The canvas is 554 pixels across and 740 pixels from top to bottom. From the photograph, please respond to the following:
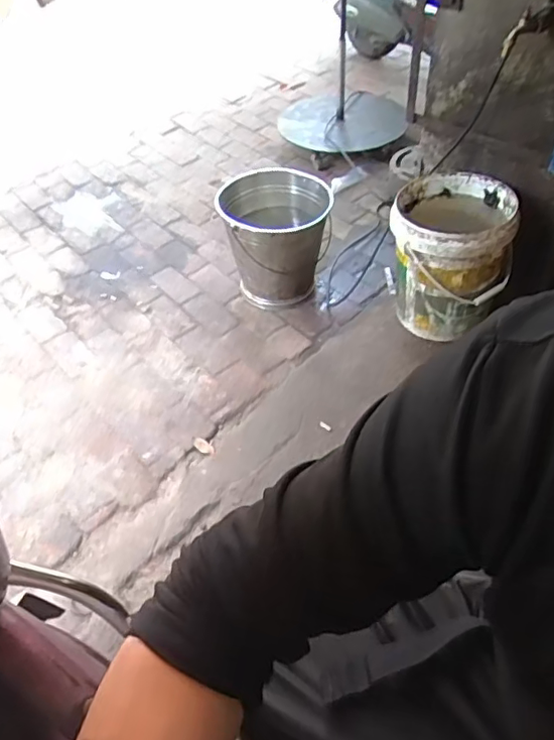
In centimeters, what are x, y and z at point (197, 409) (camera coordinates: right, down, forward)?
(-21.3, 10.7, 153.6)

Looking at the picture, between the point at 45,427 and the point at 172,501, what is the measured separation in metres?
0.447

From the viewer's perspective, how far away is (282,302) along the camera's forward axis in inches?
70.71

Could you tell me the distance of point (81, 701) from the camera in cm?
35.5

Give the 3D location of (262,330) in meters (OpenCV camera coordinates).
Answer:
(-0.044, -0.121, 1.737)

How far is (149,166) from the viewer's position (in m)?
2.499

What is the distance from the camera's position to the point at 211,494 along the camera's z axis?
1342mm

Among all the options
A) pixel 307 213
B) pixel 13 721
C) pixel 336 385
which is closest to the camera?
pixel 13 721

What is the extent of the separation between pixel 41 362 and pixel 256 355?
65.2cm

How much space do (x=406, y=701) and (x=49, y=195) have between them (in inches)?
96.38

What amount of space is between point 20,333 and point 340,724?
1.636 meters

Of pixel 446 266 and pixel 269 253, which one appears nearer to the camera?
pixel 446 266

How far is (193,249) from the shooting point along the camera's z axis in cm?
205.9

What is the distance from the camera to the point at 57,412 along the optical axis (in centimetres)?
158.4

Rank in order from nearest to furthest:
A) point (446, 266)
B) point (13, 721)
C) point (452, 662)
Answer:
point (13, 721)
point (452, 662)
point (446, 266)

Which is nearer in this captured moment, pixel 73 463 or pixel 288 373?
pixel 73 463

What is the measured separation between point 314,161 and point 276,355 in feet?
3.768

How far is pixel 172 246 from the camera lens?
6.786ft

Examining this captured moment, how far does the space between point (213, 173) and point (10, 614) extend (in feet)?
7.469

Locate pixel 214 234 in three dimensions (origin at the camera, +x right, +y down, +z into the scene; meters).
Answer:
(-0.233, -0.501, 2.114)

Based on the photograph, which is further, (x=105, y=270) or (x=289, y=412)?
(x=105, y=270)

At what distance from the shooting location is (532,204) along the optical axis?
1444mm

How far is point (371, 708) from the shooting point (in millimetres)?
514
